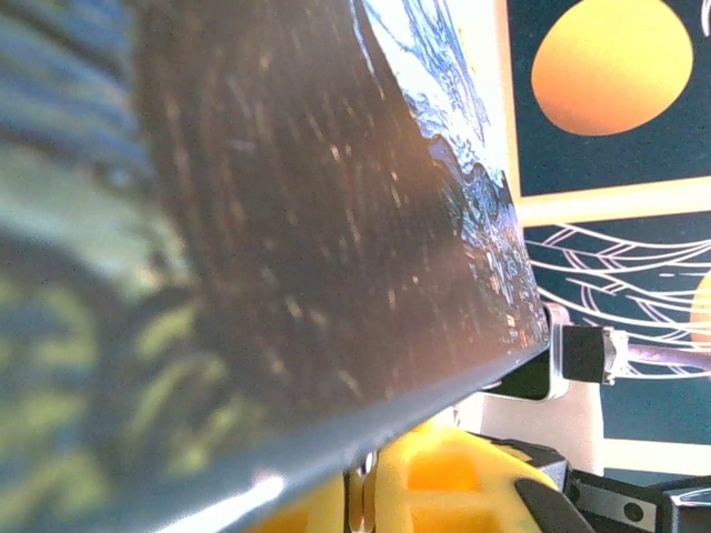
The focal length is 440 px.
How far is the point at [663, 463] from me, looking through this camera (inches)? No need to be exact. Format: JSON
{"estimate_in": 23}
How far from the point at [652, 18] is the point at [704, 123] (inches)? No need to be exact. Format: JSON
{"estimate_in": 6}
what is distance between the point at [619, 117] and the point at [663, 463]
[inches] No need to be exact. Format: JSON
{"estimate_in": 18}
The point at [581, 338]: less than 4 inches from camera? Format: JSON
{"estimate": false}
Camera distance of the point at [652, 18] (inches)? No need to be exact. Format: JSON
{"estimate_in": 21}
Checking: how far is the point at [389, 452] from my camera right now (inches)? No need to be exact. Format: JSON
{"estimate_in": 3}
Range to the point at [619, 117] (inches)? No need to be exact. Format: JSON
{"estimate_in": 22}
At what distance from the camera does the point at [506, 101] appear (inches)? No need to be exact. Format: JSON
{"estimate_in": 24}
